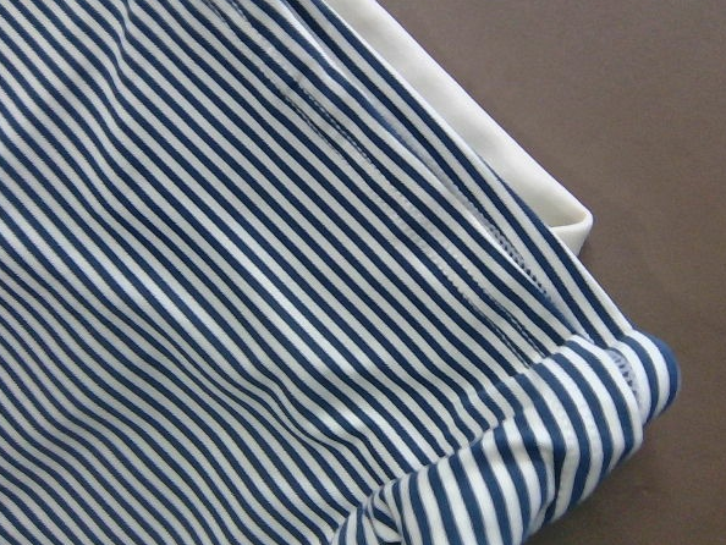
distance from camera to the spot at pixel <133, 70>: 21.0cm.
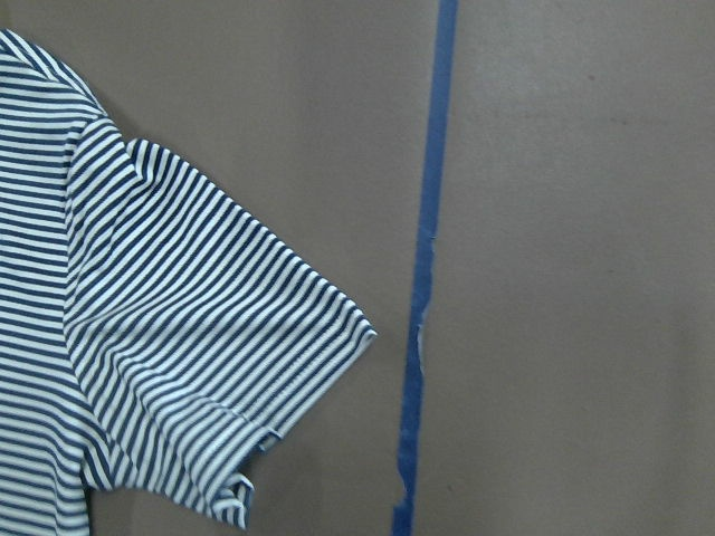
distance from camera to the spot at pixel <78, 46>: 29.6cm.
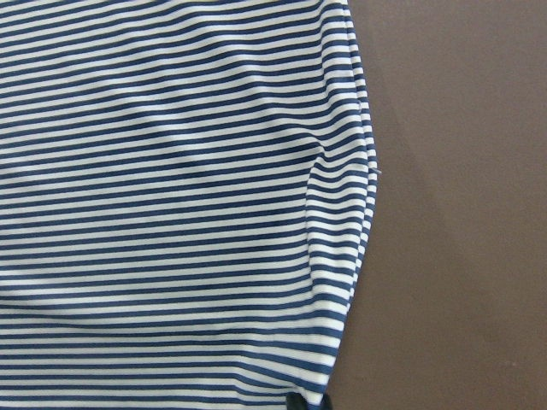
distance from camera to the spot at pixel <206, 164>: 22.3cm.
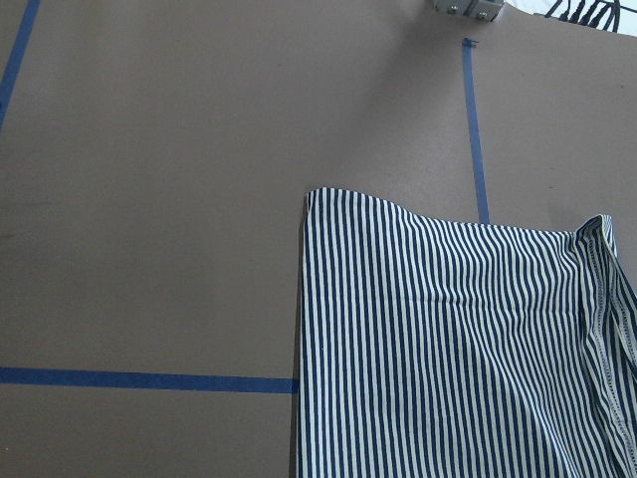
distance from camera to the spot at pixel <405, 399>: 33.7cm.
